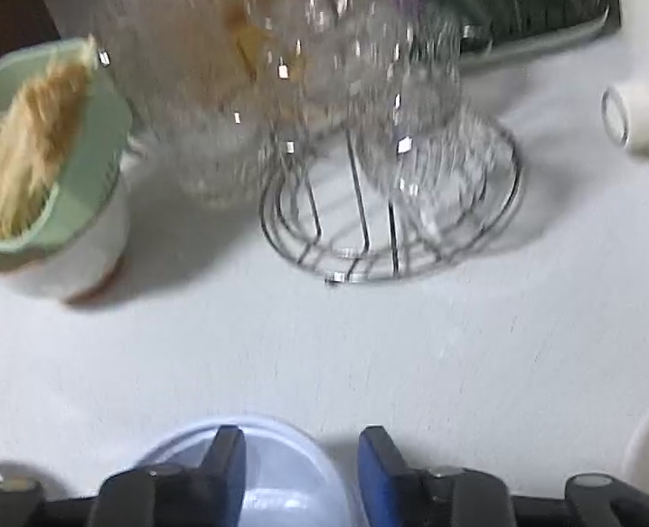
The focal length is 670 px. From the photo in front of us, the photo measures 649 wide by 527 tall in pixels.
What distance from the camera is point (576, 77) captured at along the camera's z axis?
453 mm

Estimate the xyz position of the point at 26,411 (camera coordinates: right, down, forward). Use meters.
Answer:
(-0.187, 0.093, 0.385)

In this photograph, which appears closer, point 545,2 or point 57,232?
point 57,232

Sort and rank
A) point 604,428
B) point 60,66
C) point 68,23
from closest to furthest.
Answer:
1. point 604,428
2. point 60,66
3. point 68,23

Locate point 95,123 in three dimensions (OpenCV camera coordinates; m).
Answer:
(-0.131, -0.081, 0.363)

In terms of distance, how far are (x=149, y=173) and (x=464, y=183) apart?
0.297 m

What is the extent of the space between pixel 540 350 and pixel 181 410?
19.2cm

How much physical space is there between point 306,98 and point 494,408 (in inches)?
8.96

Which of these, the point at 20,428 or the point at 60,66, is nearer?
the point at 60,66

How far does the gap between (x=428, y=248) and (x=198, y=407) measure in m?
0.154

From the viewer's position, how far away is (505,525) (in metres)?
0.078

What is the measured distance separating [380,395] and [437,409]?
3.0cm

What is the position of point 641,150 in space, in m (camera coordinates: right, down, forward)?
(0.199, -0.071, 0.384)

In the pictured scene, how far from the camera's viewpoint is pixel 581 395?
0.951ft

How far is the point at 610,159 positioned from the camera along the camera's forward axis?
0.388 meters

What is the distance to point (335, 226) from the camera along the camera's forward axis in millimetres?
417

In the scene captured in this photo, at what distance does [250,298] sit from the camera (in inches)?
15.57

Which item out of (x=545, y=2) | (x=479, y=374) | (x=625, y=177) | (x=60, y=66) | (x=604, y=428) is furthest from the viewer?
(x=545, y=2)

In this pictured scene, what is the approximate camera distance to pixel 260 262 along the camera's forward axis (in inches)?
16.36

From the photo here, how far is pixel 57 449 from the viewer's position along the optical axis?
0.357m

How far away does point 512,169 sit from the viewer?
1.327 ft

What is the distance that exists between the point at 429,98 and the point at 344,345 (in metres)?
0.134

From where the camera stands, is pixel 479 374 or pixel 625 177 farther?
pixel 625 177
